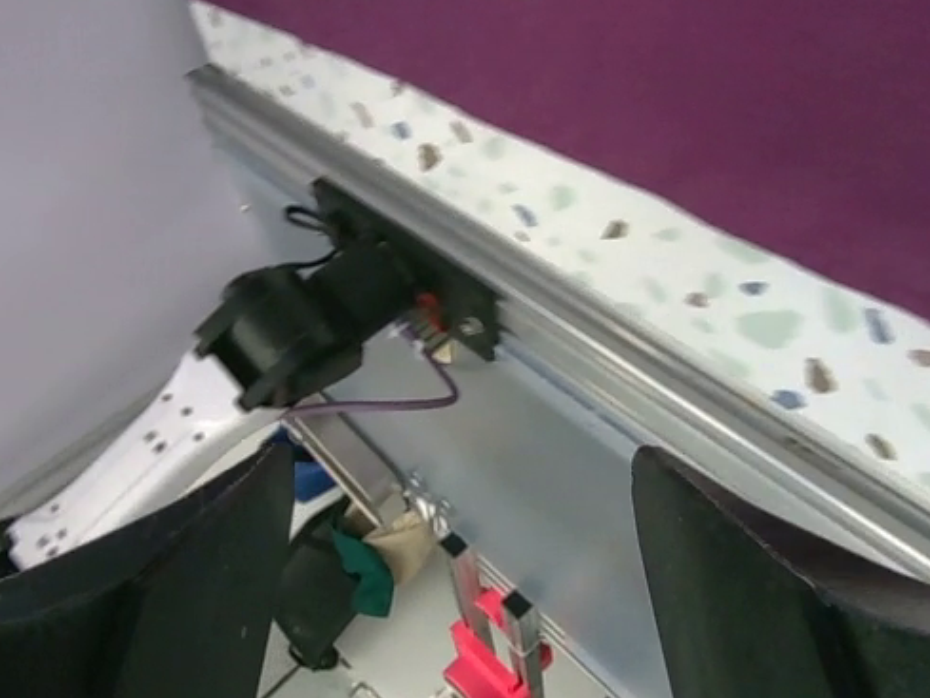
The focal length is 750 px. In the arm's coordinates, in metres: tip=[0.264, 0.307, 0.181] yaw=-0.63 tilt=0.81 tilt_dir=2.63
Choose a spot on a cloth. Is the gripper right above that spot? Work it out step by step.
Cloth: at (820, 67)
Where the gripper would land: (895, 83)
Offset right in the image ≈ -0.022 m
Offset up in the image ≈ -0.006 m, after correcting for the viewing angle (in raw pixels, the point is above the landing spot)
Image right, in the arm's axes = (cos(yaw), sin(yaw)) = (cos(-0.63), sin(-0.63)) = (0.808, -0.589)
Image up, in the arm's axes = (-sin(yaw), cos(yaw)) = (0.589, 0.808)
Move = offset right · image right + offset up · image up = -0.022 · (0.808, -0.589) + (-0.006) · (0.589, 0.808) = (-0.021, 0.008) m
Target = tip + move = (0.264, 0.307) + (-0.021, 0.008) = (0.243, 0.315) m
Length of the move = √((-0.021)² + 0.008²) = 0.022 m
Lined up (within 0.02 m)? 0.022 ≥ 0.02, so no
